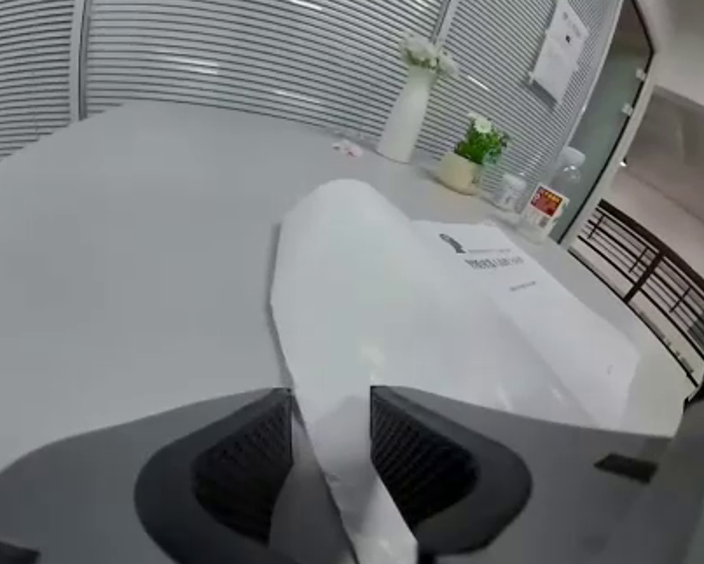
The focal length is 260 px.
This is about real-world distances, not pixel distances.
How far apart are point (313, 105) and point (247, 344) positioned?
34.22 inches

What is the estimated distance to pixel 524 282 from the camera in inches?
10.42

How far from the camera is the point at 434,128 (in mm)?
946

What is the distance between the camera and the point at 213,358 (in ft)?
0.38

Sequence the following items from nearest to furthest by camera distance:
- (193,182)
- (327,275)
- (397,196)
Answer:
1. (327,275)
2. (193,182)
3. (397,196)

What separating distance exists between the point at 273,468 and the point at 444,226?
0.977 ft

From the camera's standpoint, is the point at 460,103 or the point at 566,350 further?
the point at 460,103

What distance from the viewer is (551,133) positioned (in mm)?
1169

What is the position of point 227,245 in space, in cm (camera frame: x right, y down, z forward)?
(-9.2, -2.6, 18.2)

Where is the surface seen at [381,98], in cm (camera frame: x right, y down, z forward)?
(11.5, -64.4, 79.9)

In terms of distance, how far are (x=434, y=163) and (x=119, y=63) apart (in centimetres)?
105.8

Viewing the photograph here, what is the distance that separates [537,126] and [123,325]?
171.0 cm

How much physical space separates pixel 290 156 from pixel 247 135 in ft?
0.42

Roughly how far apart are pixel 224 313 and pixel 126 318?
0.176ft

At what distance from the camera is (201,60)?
526 mm

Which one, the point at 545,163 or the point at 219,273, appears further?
the point at 545,163

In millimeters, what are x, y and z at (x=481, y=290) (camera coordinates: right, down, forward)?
(107, 9, 209)

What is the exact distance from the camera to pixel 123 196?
18.0 cm

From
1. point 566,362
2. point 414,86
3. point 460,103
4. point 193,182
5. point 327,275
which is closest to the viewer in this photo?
point 327,275

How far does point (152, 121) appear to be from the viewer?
14.69 inches

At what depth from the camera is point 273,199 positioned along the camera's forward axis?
25.8cm

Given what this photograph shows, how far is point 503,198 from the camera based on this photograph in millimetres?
584

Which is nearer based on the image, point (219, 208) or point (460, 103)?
point (219, 208)
